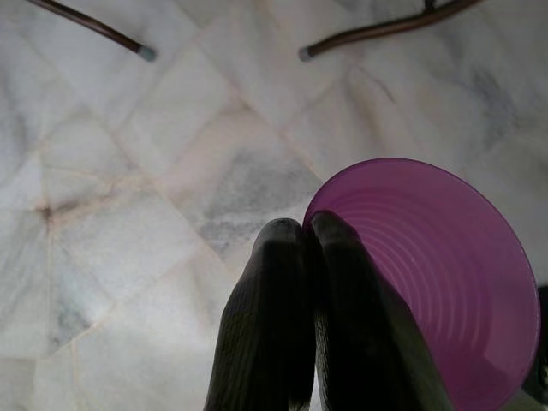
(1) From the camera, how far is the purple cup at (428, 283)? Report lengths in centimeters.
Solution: 13 centimeters.
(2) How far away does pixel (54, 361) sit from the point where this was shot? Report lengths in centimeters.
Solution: 76 centimeters.
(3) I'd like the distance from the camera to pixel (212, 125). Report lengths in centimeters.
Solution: 75 centimeters.
